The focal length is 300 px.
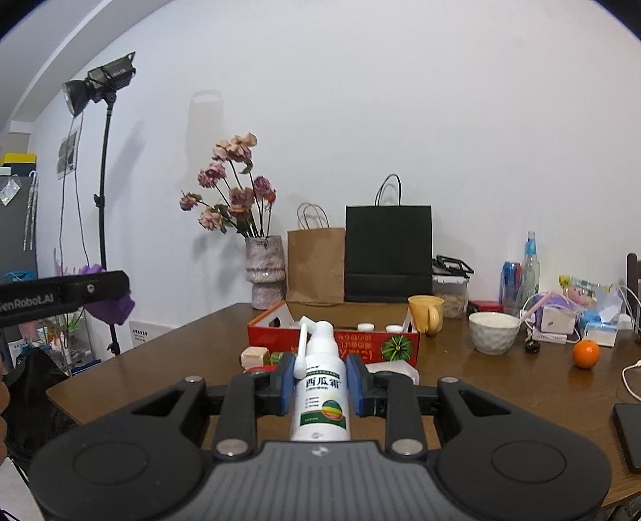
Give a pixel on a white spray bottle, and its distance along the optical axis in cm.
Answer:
(321, 395), 11.2 cm

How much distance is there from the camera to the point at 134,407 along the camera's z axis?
0.067m

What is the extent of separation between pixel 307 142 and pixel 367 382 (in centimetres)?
100.7

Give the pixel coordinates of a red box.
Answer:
[353,347]

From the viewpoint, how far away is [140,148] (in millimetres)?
1176

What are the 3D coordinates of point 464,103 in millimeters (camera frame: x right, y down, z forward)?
(470, -616, 763)

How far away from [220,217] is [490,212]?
0.864 meters

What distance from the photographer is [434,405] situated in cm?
8.7

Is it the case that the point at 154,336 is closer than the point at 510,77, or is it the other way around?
the point at 510,77

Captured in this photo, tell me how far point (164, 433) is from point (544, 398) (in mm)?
511

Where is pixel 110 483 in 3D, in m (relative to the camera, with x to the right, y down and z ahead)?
(-0.040, 0.036, 0.036)

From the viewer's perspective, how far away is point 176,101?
1.071 m

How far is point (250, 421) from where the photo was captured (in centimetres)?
6.7

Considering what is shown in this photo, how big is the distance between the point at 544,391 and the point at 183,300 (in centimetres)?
132.1

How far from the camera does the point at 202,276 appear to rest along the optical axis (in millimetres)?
1179

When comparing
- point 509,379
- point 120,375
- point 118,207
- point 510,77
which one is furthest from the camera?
point 118,207

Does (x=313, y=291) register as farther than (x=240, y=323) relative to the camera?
Yes

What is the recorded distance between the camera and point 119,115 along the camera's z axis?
1.195 meters

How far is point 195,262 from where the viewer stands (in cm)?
117.8
